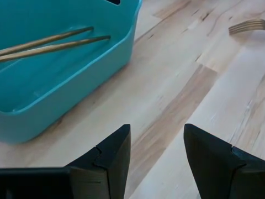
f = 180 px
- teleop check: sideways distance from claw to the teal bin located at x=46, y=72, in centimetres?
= left: 13.1
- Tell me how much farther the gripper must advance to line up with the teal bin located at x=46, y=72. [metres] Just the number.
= 0.127
